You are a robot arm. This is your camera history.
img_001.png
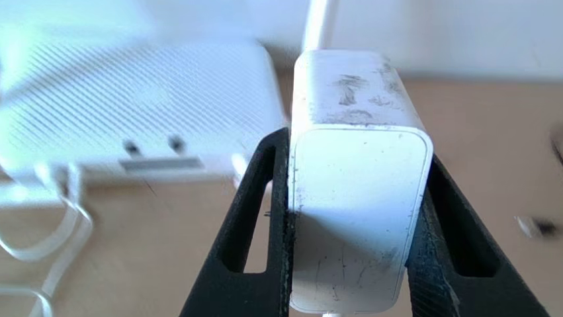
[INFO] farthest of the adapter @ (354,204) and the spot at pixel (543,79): The spot at pixel (543,79).
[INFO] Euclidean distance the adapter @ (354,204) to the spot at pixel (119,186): 278 mm.
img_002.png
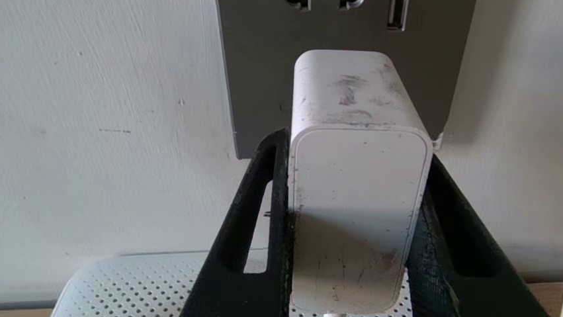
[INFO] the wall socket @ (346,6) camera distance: 154 mm.
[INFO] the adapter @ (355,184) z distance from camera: 91 mm.
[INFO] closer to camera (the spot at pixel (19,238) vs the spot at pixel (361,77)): The spot at pixel (361,77).
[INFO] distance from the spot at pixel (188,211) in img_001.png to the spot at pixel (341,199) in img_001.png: 256 mm.
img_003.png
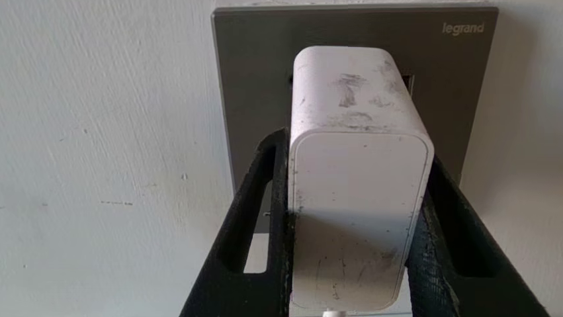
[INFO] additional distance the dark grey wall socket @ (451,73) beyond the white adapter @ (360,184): 56 mm.
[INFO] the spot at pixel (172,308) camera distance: 226 mm.
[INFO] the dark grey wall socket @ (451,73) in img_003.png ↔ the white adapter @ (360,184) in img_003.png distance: 79 mm.
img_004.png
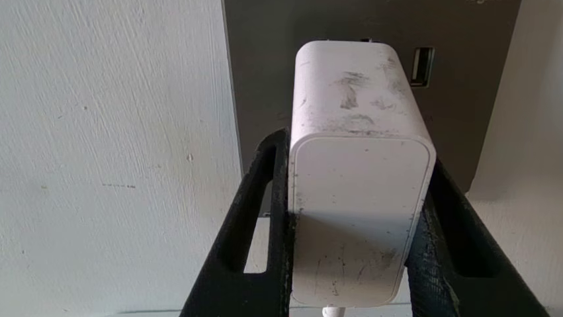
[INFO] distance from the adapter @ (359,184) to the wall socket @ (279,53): 66 mm.
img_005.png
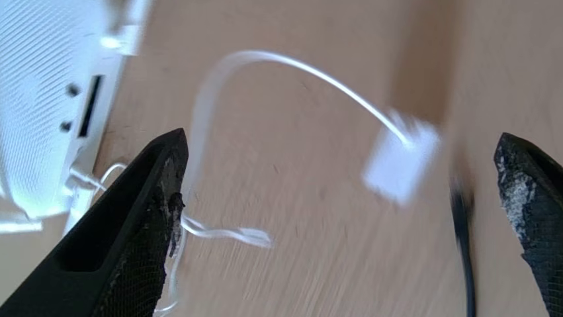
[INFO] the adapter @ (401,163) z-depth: 290 mm.
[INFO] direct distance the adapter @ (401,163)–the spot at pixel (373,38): 89 mm.
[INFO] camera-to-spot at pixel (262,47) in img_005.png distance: 332 mm.
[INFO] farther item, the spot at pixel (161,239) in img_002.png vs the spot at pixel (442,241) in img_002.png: The spot at pixel (161,239) in img_002.png.
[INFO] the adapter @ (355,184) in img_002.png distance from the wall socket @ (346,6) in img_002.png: 87 mm.
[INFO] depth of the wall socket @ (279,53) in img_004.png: 143 mm.
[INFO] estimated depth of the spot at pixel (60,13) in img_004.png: 148 mm.
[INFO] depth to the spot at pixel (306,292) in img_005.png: 321 mm.
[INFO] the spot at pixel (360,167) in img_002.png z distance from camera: 89 mm.
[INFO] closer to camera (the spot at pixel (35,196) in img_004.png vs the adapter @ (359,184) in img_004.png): The adapter @ (359,184) in img_004.png.
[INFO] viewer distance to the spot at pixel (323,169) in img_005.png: 314 mm.
